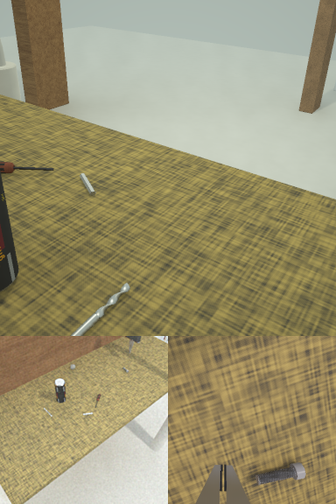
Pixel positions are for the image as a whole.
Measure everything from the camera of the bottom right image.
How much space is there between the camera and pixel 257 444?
218 millimetres

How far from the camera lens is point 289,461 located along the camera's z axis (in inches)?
9.38

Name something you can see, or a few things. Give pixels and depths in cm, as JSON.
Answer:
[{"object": "bolt", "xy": [282, 474], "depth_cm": 22.7}]

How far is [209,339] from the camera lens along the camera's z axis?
0.167 meters

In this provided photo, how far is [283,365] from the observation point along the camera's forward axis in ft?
0.644

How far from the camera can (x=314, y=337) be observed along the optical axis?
196mm
